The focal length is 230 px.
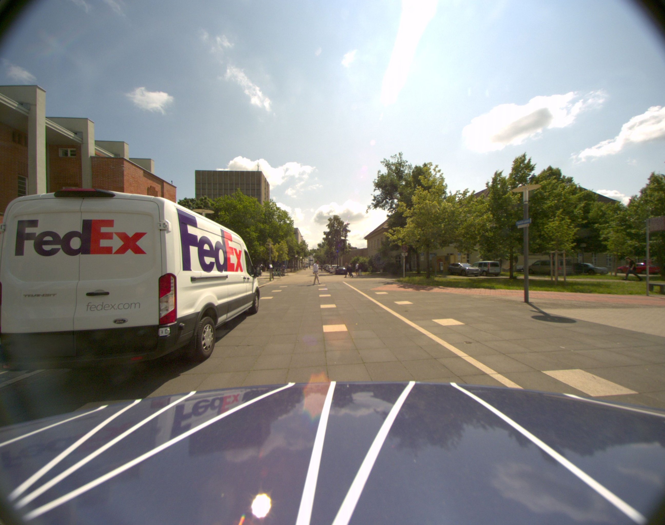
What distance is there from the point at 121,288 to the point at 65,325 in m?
0.68

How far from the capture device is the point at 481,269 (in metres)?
27.5

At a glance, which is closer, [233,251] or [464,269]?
[233,251]

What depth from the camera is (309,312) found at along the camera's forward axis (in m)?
8.16

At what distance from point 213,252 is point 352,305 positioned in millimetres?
5826

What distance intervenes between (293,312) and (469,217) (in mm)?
16039

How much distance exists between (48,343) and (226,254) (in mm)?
2871

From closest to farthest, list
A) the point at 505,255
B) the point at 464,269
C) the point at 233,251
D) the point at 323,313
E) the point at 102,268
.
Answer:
the point at 102,268 < the point at 233,251 < the point at 323,313 < the point at 464,269 < the point at 505,255

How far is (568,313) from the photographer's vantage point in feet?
22.6

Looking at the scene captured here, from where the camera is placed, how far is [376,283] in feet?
58.0

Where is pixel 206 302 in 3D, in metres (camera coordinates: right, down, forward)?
(-2.18, 0.64, 3.99)

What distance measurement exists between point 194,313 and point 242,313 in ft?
8.66

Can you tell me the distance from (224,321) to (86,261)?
2.50m

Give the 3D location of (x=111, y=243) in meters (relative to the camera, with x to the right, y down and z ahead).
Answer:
(-2.68, -0.26, 2.81)

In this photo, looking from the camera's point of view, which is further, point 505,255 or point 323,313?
point 505,255

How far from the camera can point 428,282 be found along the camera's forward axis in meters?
17.1

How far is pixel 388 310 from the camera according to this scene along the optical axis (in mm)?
8029

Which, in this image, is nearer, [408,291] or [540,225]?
[408,291]

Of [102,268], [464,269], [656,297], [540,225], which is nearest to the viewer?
[102,268]

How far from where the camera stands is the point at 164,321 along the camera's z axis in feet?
9.70

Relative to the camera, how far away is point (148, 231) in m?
2.89

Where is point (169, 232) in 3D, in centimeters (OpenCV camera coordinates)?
(-220, -44, 312)

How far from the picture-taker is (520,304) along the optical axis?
8.18 meters
